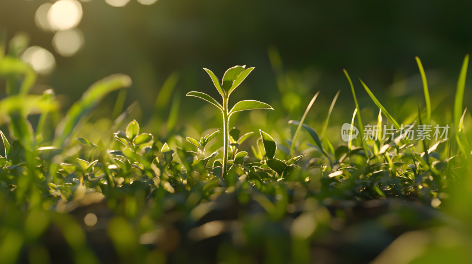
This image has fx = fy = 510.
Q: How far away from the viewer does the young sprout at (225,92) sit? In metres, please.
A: Approximately 0.298m.
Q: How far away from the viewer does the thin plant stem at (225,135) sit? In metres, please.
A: Approximately 0.296m.
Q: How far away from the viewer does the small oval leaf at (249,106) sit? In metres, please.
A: Approximately 0.297m.
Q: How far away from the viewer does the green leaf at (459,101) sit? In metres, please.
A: Approximately 0.301m.
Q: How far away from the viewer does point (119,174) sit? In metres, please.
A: Approximately 0.307m.
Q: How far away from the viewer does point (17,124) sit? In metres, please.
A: Approximately 0.308m.
